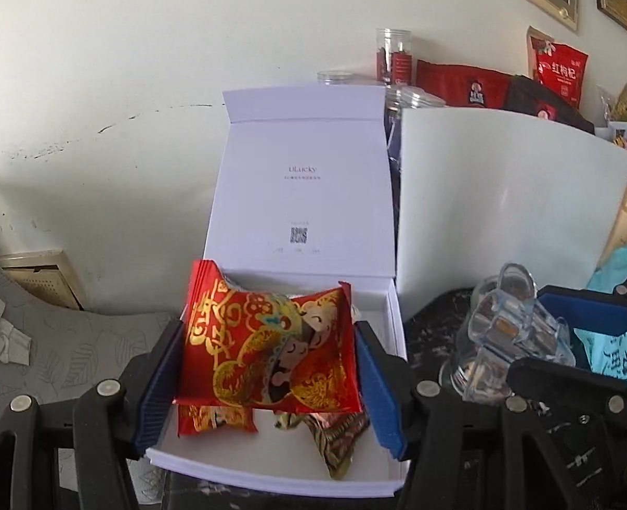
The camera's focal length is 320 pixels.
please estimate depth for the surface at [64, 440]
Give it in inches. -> Its depth is about 2.1 inches.
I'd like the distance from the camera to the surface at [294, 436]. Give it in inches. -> Around 10.5 inches.
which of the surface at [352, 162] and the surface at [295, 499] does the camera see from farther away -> The surface at [352, 162].
